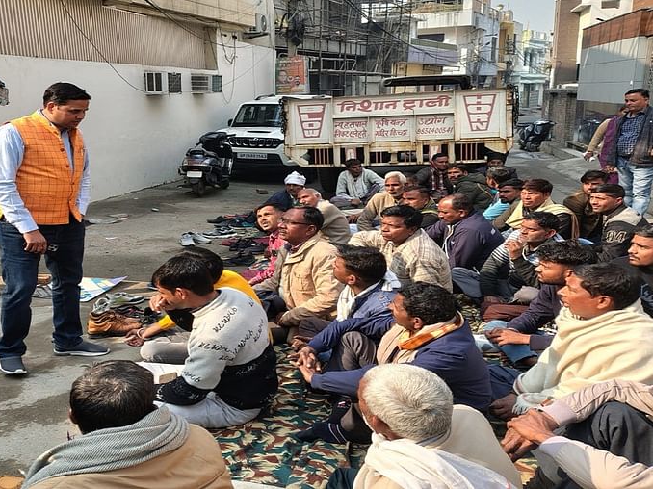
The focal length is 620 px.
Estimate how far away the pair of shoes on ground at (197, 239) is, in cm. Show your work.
Edges: (179, 241), (211, 239)
Real size ≈ 40.0 cm
Size in the image = sqrt((211 - 179)^2 + (241 - 239)^2) = 32 px
Depth = focal length * real size / size in the image = 620 * 40.0 / 32 = 775.0 cm
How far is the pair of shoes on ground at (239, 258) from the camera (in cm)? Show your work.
Edges: (222, 259), (256, 259)
Real size ≈ 37.1 cm
Size in the image = 256 - 222 = 34 px
Depth = focal length * real size / size in the image = 620 * 37.1 / 34 = 676.5 cm
